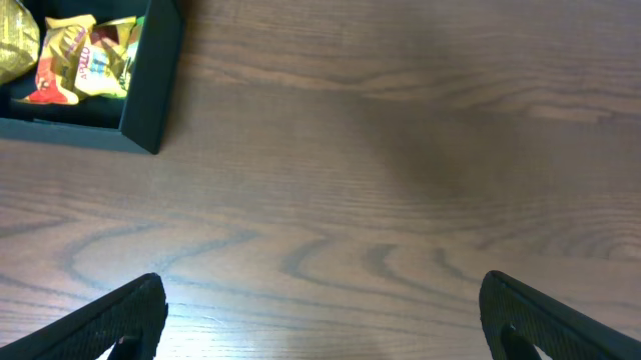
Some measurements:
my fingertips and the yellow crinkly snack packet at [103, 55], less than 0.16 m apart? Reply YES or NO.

NO

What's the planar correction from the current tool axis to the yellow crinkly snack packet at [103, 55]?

left by 0.233 m / up by 0.048 m

